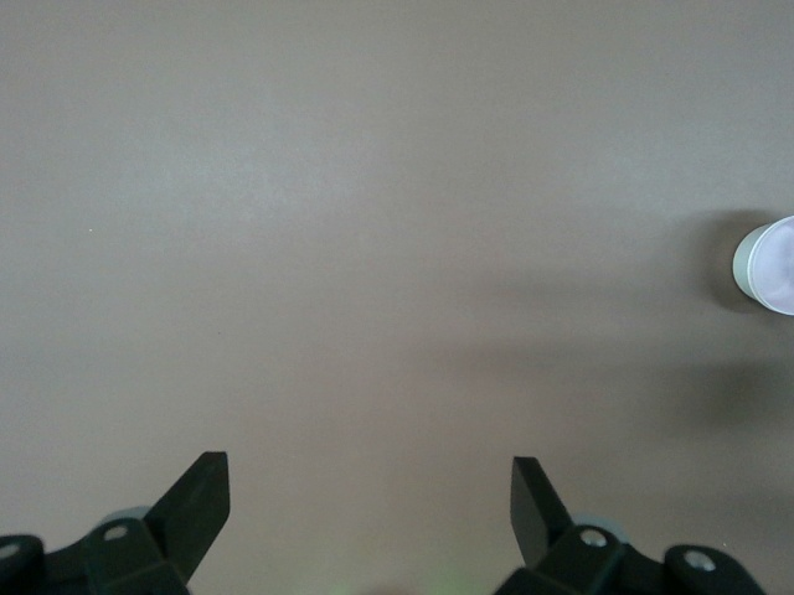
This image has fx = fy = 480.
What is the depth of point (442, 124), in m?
0.587
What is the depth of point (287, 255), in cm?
61.2
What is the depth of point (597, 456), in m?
0.645
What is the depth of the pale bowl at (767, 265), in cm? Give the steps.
Actual size ≈ 9.6 cm
Edge pixels: (762, 226), (762, 305)
Size in the image = 305 − 226 = 79 px
Distance = focal length × actual size / size in the image = 480 × 9.6 / 79 = 58.3 cm
